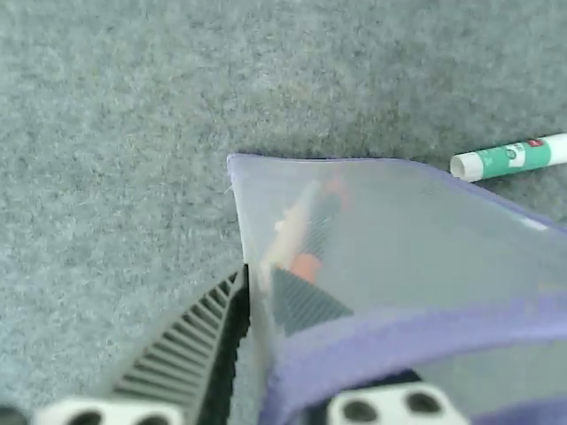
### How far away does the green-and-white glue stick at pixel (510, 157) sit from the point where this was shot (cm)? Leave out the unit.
26.6

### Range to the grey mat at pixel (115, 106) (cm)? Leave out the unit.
27.6

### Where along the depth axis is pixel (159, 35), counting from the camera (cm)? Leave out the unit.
28.0

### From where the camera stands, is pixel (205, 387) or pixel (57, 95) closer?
pixel (205, 387)

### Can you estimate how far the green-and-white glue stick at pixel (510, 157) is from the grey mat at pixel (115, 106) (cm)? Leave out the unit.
26.8

